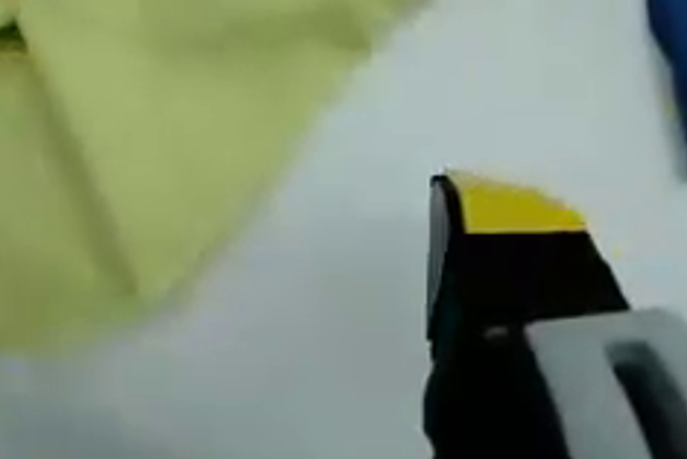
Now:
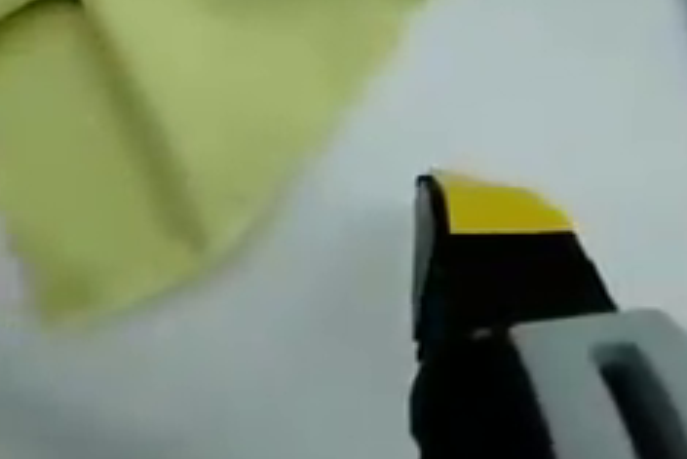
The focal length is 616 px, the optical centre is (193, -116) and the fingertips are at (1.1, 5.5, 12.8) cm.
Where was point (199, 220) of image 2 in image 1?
[131, 270]
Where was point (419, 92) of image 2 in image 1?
[358, 150]
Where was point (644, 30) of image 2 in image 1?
[609, 84]
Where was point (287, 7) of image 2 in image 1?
[228, 60]
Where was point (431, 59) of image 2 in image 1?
[377, 115]
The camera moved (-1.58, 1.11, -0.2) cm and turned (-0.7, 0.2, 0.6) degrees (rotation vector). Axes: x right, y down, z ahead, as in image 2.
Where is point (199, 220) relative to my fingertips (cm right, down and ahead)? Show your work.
Same point in image 1: (131, 270)
Lens distortion: too large to triangulate
Depth ≈ 12.8 cm
Right of the camera ≈ 0.1 cm
Down from the camera ≈ 7.8 cm
From the fingertips = (right, down, depth) - fingertips = (0.1, 7.8, 12.8) - (1.1, 5.5, 12.8) = (-1.0, 2.3, 0.0) cm
If I closed now, would that point be between the fingertips? no
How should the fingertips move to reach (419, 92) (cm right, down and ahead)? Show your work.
Same point in image 1: (358, 150)
Lens distortion: too large to triangulate
Depth ≈ 13.9 cm
Right of the camera ≈ 5.6 cm
Down from the camera ≈ 5.1 cm
From the fingertips = (right, down, depth) - fingertips = (5.6, 5.1, 13.9) - (1.1, 5.5, 12.8) = (4.5, -0.4, 1.1) cm
If I closed now, would that point be between the fingertips? maybe
